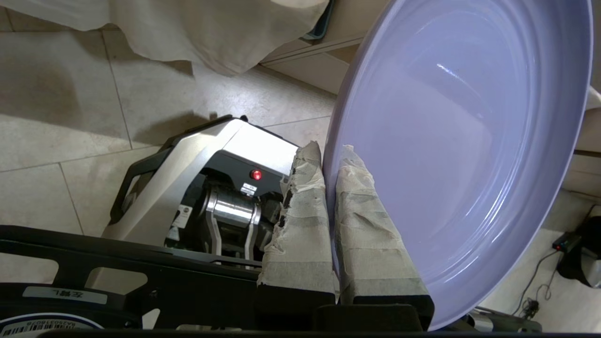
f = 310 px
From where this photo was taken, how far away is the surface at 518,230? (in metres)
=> Around 0.193 metres
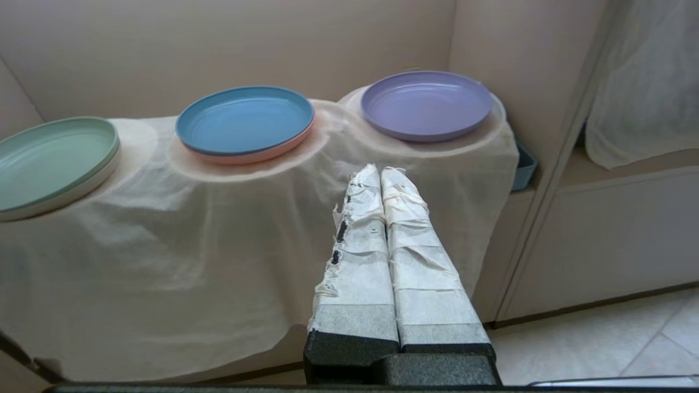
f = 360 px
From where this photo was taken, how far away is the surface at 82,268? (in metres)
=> Around 0.418 metres
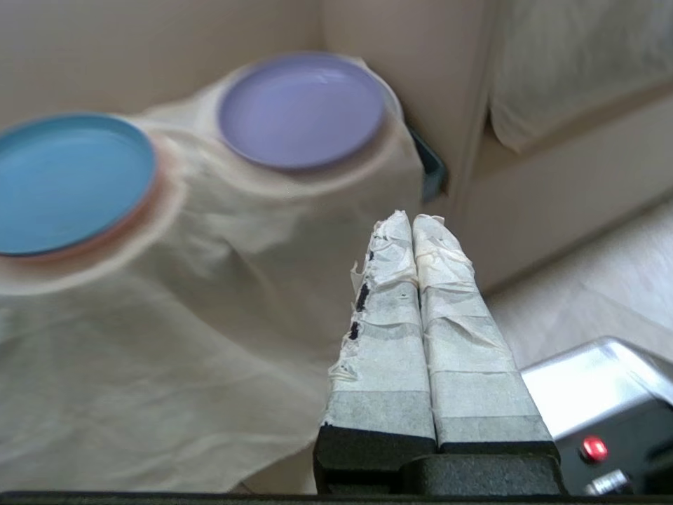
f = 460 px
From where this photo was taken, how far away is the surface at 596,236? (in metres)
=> Around 0.989 metres
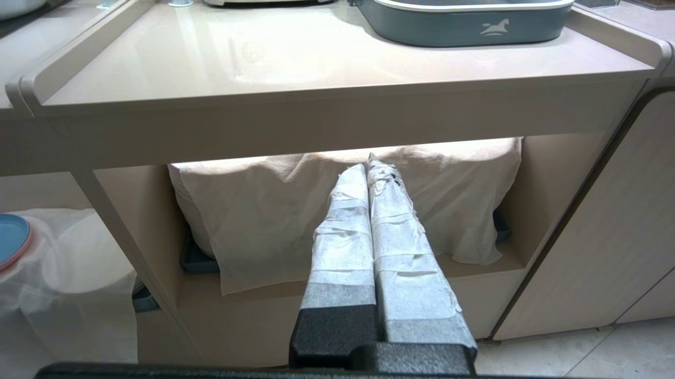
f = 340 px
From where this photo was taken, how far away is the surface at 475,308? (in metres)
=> Around 0.892 metres
